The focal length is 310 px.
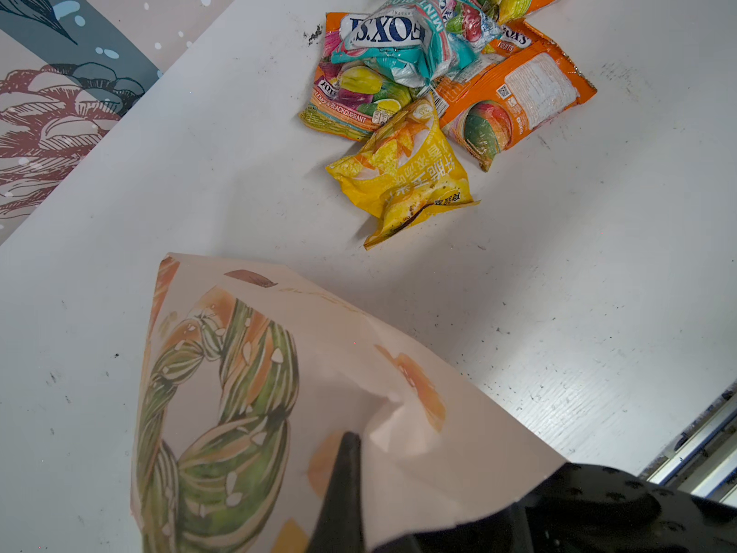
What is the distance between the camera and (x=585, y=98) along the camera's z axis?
0.33 meters

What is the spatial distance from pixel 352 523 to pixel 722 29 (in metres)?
0.54

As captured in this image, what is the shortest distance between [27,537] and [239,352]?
0.50 meters

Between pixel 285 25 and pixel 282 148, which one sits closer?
pixel 282 148

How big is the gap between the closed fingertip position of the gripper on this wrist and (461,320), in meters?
0.25

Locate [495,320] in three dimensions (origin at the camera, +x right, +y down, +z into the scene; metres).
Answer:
(0.129, 0.041, 0.324)

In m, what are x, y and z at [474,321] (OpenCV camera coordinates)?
(0.109, 0.043, 0.326)

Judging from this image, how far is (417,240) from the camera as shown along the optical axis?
0.35m

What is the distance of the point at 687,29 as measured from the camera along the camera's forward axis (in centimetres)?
33.3

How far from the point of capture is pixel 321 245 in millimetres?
362

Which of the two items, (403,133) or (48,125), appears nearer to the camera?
(403,133)

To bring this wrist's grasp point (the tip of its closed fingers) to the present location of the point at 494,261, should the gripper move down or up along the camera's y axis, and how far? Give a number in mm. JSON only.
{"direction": "up", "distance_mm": 64}

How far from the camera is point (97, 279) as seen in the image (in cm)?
40.4

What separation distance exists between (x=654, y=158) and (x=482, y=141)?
0.17 metres

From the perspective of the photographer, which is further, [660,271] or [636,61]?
[636,61]

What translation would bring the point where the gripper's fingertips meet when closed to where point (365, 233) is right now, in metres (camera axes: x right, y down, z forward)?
(0.000, -0.095, 0.261)

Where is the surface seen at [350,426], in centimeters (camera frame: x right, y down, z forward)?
(-0.6, 4.7, 10.6)

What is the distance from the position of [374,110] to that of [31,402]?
55.4 centimetres

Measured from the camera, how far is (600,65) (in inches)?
13.46

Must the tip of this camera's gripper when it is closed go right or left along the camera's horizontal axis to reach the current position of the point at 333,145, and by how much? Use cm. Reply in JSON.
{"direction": "left", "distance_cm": 4.0}

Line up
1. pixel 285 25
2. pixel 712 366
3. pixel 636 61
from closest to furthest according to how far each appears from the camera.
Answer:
1. pixel 712 366
2. pixel 636 61
3. pixel 285 25

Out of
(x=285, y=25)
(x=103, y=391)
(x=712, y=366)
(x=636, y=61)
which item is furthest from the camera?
(x=285, y=25)

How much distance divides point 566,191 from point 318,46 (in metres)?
0.34

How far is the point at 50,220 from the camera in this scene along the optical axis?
42.9 cm

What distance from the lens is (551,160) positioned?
0.34 m

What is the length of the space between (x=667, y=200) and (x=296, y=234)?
15.15 inches

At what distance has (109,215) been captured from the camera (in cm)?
41.4
